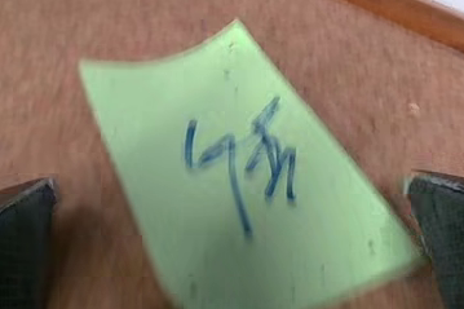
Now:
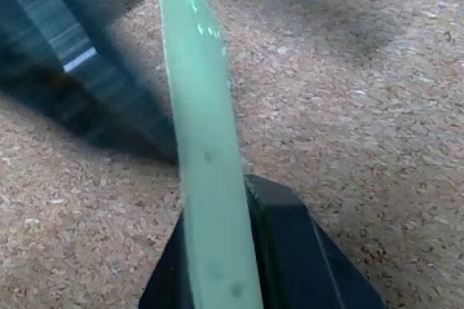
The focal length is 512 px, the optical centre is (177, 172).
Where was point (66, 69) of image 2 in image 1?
moved
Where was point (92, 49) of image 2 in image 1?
moved
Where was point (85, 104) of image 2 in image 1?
on the gripper
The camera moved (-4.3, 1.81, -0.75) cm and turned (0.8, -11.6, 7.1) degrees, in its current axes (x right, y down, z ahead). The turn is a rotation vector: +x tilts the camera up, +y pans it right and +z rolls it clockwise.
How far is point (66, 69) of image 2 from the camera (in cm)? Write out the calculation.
In image 1: it moved, so can't triangulate
Depth by eye ≈ 6.1 cm
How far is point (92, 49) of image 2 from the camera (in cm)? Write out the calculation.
In image 1: it moved, so can't triangulate
Depth by eye ≈ 6.2 cm
